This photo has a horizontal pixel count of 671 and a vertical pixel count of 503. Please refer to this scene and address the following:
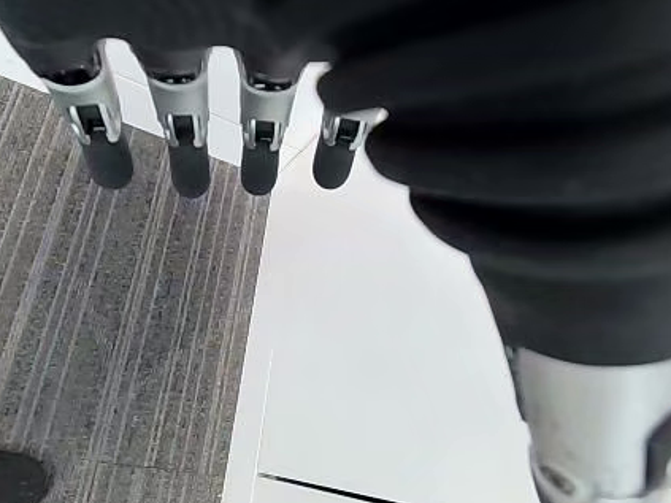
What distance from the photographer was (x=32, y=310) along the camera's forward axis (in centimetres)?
54.6

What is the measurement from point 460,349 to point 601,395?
9.62 inches

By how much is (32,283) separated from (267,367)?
0.975ft

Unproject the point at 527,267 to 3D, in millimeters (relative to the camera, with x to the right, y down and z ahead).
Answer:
(26, 2, 67)

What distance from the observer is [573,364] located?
75mm

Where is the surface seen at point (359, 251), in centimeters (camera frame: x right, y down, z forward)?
(2.3, 0.0, 48.5)

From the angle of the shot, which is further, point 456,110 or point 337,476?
point 337,476

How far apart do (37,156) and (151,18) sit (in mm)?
634

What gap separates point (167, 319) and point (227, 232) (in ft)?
0.509

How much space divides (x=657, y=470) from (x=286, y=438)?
47.2 cm

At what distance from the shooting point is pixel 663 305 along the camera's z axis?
6.7 cm

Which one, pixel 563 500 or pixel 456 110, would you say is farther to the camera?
pixel 563 500

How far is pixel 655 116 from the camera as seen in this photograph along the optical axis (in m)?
0.053

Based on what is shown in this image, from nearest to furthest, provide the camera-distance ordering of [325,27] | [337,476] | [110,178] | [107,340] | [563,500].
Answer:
[325,27], [563,500], [110,178], [337,476], [107,340]

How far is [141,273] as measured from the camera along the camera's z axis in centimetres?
62.3

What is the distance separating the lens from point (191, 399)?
61.7 cm

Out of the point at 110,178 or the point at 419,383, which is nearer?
the point at 110,178

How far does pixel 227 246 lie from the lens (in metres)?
0.700

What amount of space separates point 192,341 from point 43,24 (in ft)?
1.980

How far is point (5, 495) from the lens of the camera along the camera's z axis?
0.443 metres

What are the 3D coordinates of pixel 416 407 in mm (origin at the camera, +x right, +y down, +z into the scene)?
(56, 108, 344)

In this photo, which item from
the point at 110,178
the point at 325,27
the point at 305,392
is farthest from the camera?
the point at 305,392

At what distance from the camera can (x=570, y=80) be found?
5.2cm
